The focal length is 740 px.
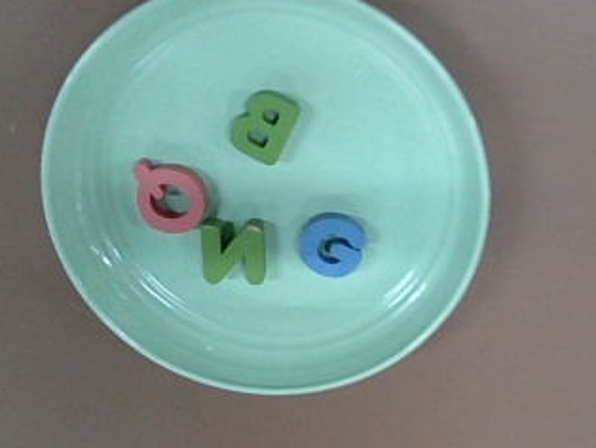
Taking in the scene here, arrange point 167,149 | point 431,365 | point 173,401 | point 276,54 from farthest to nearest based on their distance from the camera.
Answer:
1. point 173,401
2. point 431,365
3. point 167,149
4. point 276,54

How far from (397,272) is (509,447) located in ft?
0.420

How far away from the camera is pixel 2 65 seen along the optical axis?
352 mm

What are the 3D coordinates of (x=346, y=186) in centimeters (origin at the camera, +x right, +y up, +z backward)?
(2.4, 1.8, -35.0)

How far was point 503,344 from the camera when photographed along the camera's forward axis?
37.5 cm

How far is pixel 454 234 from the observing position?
0.343m

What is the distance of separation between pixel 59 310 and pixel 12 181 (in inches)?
2.75

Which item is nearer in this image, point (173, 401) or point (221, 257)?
point (221, 257)

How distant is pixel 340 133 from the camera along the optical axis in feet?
1.117

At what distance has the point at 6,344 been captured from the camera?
0.407 m

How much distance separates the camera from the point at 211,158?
353 millimetres

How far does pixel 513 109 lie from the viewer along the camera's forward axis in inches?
13.01

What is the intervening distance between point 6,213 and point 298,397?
172mm

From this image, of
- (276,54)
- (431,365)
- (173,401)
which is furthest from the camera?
(173,401)

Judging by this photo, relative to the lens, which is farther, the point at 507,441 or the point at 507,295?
the point at 507,441

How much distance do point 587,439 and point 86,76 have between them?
316 millimetres

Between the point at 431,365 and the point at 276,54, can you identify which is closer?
the point at 276,54

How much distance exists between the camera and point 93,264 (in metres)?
0.361

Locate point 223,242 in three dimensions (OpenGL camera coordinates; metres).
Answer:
(-0.034, -0.009, -0.363)

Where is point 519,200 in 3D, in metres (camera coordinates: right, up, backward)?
(0.107, 0.012, -0.346)

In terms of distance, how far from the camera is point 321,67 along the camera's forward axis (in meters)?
0.329

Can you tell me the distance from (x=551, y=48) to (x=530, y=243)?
0.096 meters
